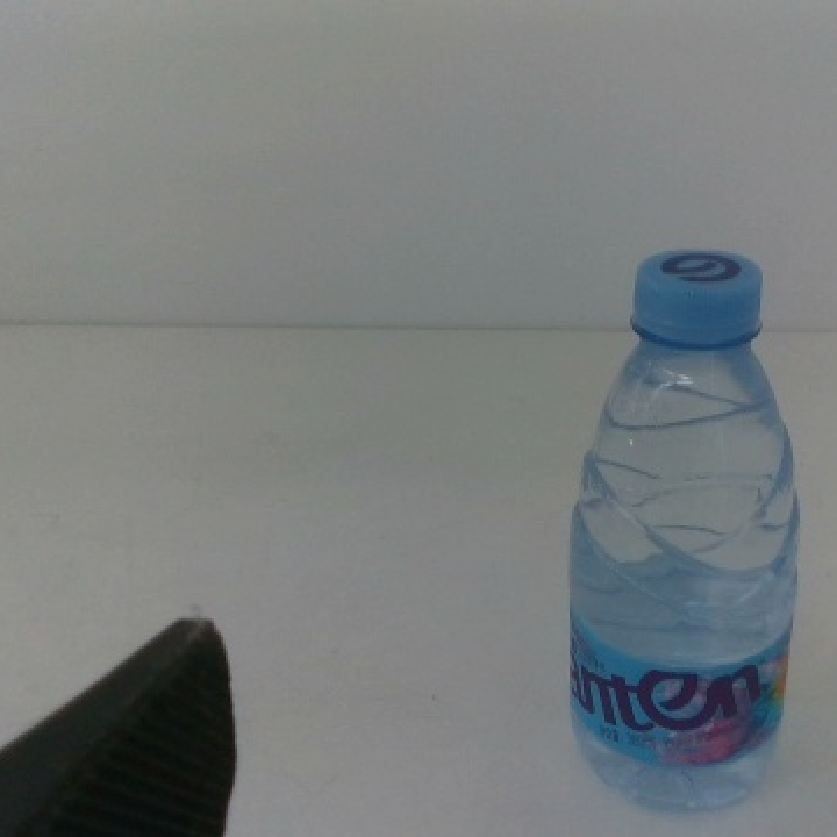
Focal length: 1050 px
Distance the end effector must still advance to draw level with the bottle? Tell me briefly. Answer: 13.7 centimeters from the fingertips.
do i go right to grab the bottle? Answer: Yep
